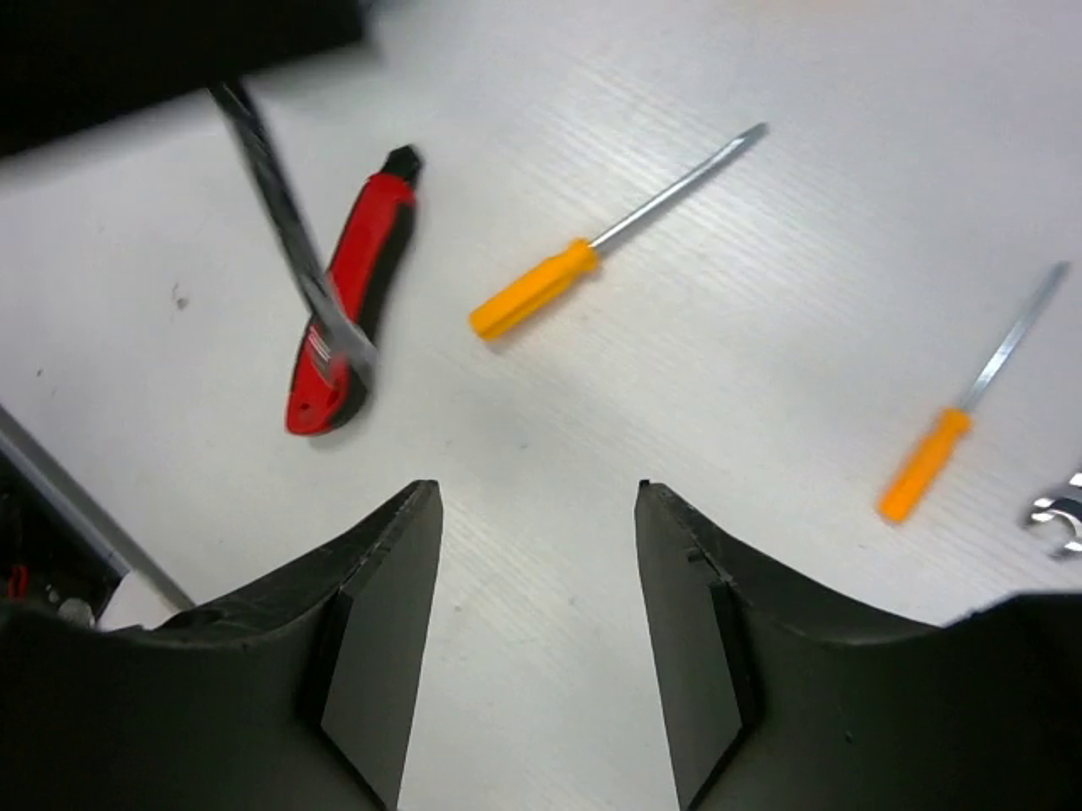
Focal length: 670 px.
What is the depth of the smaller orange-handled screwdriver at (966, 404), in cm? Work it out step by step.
Actual span ≈ 12.0 cm
Endpoints: (887, 517), (1067, 263)
Span in the image = √((1067 − 887)² + (517 − 263)²) = 311 px
Distance = focal length × actual span / span in the image = 670 × 12.0 / 311 = 25.9 cm
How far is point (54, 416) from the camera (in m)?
0.43
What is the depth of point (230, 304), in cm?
38.4
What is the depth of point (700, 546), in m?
0.10
